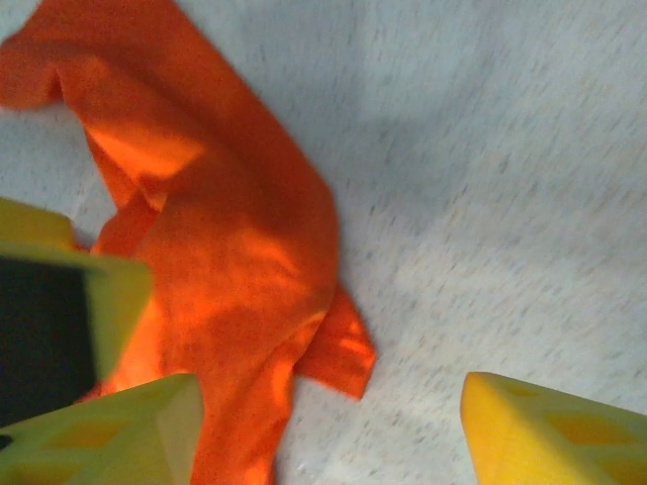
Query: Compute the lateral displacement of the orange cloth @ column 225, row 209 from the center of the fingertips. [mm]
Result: About 59 millimetres to the left.
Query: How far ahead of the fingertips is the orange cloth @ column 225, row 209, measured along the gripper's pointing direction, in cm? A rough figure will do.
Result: That'd be 14 centimetres.
